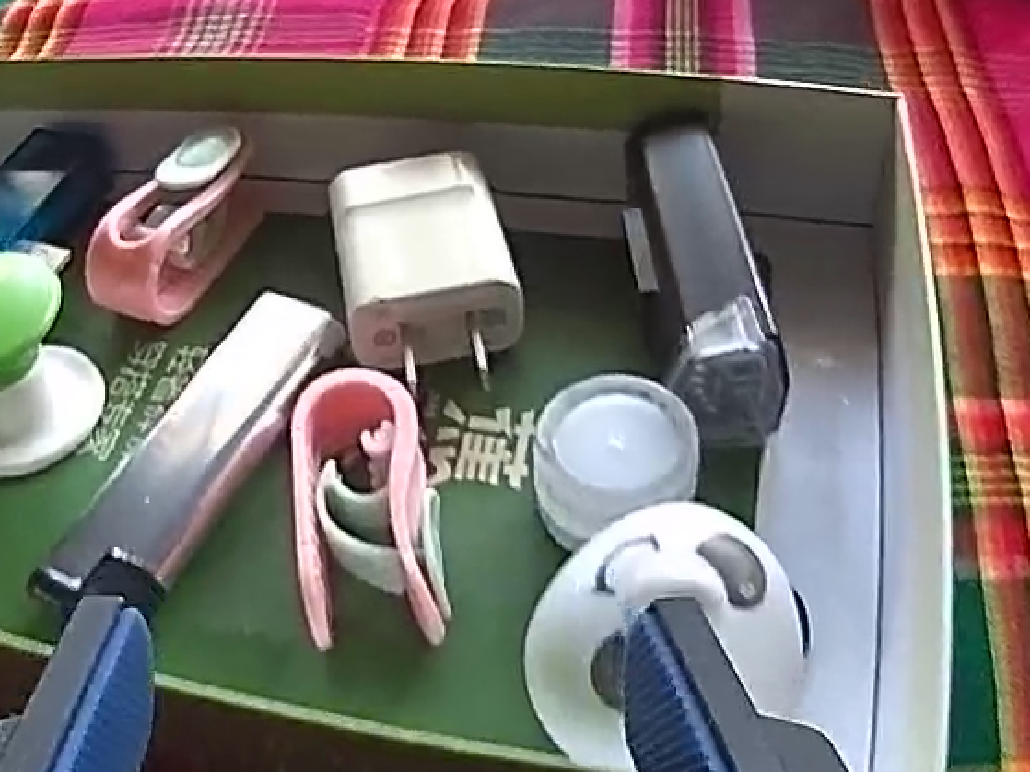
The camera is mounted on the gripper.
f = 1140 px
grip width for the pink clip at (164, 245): 0.026m
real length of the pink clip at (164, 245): 0.043m
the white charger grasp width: 0.032m
